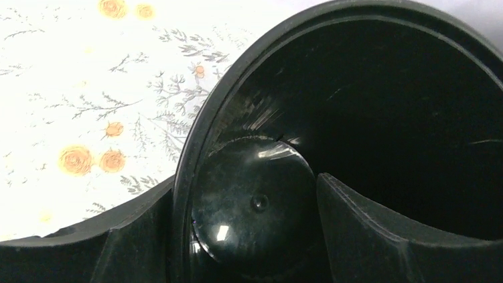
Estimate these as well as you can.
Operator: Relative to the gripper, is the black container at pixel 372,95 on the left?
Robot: No
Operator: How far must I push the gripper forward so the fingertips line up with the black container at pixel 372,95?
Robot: 6.0 centimeters along the approach axis.
